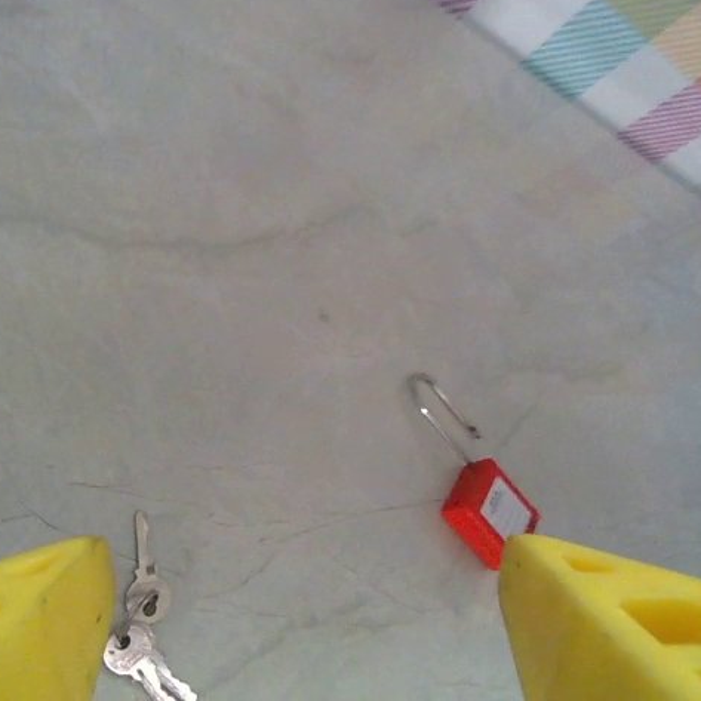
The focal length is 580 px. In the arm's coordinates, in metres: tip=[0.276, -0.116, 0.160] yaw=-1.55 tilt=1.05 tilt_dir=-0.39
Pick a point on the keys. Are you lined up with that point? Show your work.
Keys: pixel (140, 626)
Where the gripper would land if lowered vertically: (67, 605)
Error right in the picture ≈ 0.025 m
Error up in the picture ≈ -0.007 m
Picture right, in the arm's axes = (cos(yaw), sin(yaw)) = (cos(-1.55), sin(-1.55)) = (0.021, -1.000)
Picture up, in the arm's axes = (-sin(yaw), cos(yaw)) = (1.000, 0.021)
Move = error right × picture right + error up × picture up = 0.025 × (0.021, -1.000) + (-0.007) × (1.000, 0.021) = (-0.006, -0.025) m
New position = tip + move = (0.276, -0.116) + (-0.006, -0.025) = (0.270, -0.141) m
Distance to move = √((-0.006)² + (-0.025)²) = 0.026 m
Lined up (within 0.02 m)? 0.026 ≥ 0.02, so no
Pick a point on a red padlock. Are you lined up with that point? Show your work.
Red padlock: pixel (488, 512)
Where the gripper would land if lowered vertically: (67, 605)
Error right in the picture ≈ 0.196 m
Error up in the picture ≈ 0.047 m
Picture right, in the arm's axes = (cos(yaw), sin(yaw)) = (cos(-1.55), sin(-1.55)) = (0.021, -1.000)
Picture up, in the arm's axes = (-sin(yaw), cos(yaw)) = (1.000, 0.021)
Move = error right × picture right + error up × picture up = 0.196 × (0.021, -1.000) + 0.047 × (1.000, 0.021) = (0.051, -0.195) m
New position = tip + move = (0.276, -0.116) + (0.051, -0.195) = (0.327, -0.311) m
Distance to move = √(0.051² + (-0.195)²) = 0.202 m
Lined up (within 0.02 m)? 0.202 ≥ 0.02, so no
